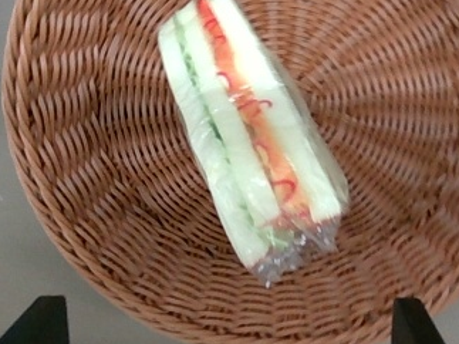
(1) Along the line the hand is pointing, how far ahead of the fingertips does the basket at pixel (444, 37) lie? I need it in millimeters. A rough figure will do. Answer in JSON.
Solution: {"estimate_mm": 173}
(2) Before grasping the sandwich at pixel (249, 130), what lateral and vertical alignment move is needed? I need it in millimeters. A rough figure will do. Answer in JSON. Use signs: + is right and up.
Solution: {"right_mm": 1, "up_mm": 38}
(3) From the wrist cam's point of view, where is the basket at pixel (444, 37) relative to the gripper's aim, horizontally and vertically? I need it in millimeters. A rough figure will do. Answer in JSON. Positive means right and up.
Solution: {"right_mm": 112, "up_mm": 79}
